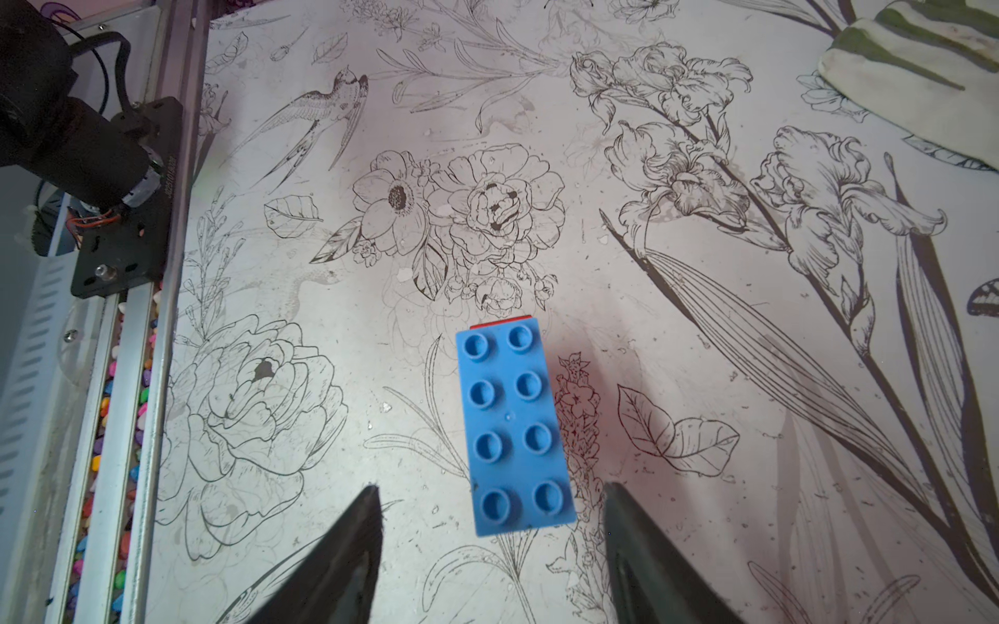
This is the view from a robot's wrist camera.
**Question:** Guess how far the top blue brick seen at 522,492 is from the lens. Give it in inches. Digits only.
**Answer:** 4.4

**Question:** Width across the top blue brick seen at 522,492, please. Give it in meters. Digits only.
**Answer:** 0.031

